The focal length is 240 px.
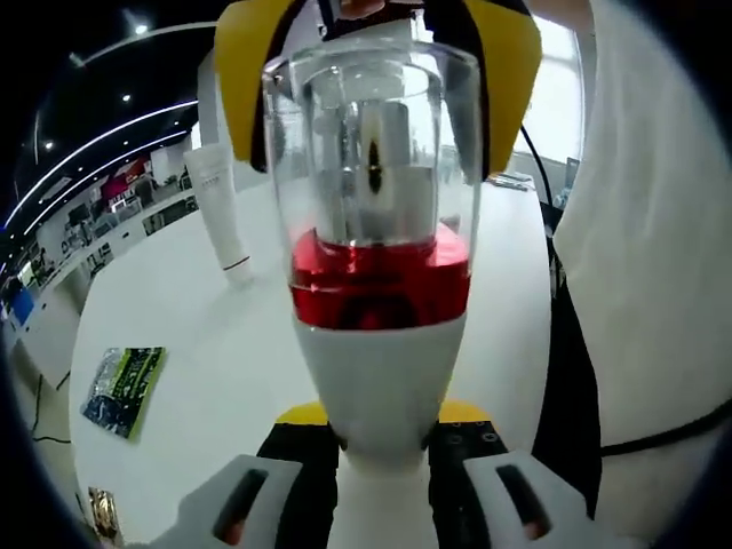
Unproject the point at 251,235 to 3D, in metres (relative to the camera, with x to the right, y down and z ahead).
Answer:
(-0.254, -0.110, 0.431)

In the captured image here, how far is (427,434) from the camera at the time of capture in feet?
0.242

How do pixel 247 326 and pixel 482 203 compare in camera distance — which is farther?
pixel 482 203

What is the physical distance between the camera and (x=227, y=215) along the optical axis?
0.768 ft

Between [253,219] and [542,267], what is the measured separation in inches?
24.24

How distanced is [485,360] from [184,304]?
0.361m

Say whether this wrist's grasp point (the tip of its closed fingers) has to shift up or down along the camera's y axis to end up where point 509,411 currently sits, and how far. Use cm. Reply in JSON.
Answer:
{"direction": "down", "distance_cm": 3.6}

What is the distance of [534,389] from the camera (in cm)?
14.8

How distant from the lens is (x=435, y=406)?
65mm

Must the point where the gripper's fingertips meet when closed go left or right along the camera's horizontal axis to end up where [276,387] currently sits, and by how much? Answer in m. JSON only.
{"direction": "left", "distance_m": 0.075}

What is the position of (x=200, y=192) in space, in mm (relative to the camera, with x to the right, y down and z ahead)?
(-196, -108, 200)

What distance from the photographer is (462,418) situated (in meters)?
0.078

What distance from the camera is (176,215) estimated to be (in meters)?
2.172

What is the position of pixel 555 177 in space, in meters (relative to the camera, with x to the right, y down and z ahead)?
(1.614, -1.012, 1.571)

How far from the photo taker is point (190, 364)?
0.175m

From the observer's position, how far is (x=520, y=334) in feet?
0.648

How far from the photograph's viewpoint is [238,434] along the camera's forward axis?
12.8cm

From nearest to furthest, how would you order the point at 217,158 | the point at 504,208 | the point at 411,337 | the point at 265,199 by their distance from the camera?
1. the point at 411,337
2. the point at 217,158
3. the point at 504,208
4. the point at 265,199

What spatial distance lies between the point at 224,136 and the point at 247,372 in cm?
279.0

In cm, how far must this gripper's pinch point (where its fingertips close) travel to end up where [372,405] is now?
7.0

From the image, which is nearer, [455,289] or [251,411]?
[455,289]

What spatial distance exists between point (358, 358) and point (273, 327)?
197 mm

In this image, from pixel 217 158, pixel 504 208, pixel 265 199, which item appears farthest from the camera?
pixel 265 199

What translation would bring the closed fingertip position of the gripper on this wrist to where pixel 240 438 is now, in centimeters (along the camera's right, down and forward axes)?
(-9.3, 5.4, 0.1)

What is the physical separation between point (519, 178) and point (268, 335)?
1406mm

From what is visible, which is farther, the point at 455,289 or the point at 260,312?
the point at 260,312

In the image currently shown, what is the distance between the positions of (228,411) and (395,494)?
134mm
